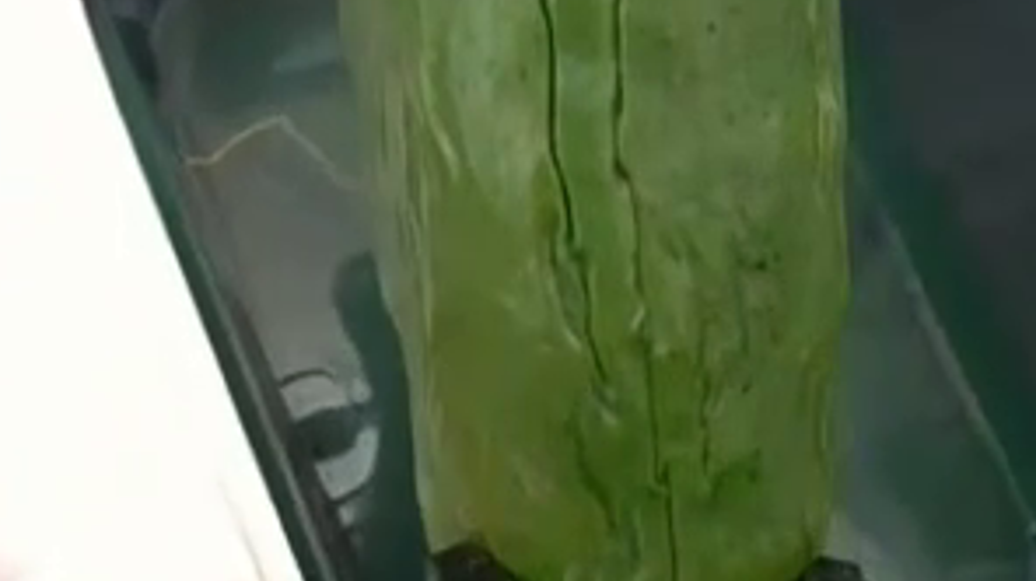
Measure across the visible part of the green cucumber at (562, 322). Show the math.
True size ≈ 3.9 cm
Opposite edges: (400, 332), (843, 306)
Apparent size = √((843 - 400)² + (332 - 306)²) = 444 px
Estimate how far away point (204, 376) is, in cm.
14.3
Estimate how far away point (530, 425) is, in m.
0.096
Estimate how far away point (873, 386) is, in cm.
22.4
